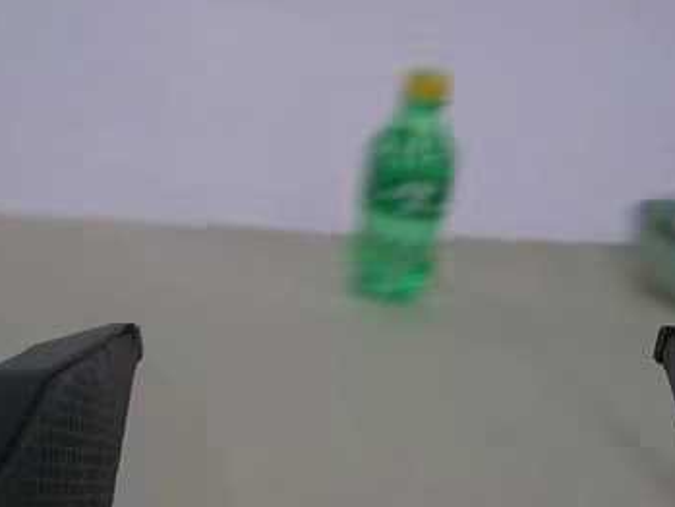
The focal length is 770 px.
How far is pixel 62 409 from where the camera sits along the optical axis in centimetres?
7.5

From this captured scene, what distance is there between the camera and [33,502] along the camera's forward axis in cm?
6.7

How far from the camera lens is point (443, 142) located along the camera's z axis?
20.47 inches

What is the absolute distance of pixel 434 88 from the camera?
0.515 m

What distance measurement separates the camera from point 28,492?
6.6 centimetres

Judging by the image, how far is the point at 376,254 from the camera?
1.788 ft

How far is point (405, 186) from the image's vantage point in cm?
51.3
